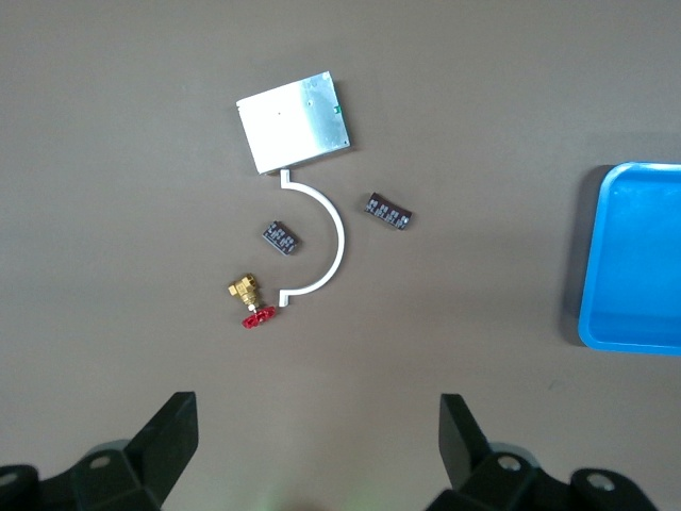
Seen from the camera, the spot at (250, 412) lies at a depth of 67 cm.
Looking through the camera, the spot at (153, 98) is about 58 cm away.
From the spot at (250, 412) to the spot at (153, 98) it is 50 cm.
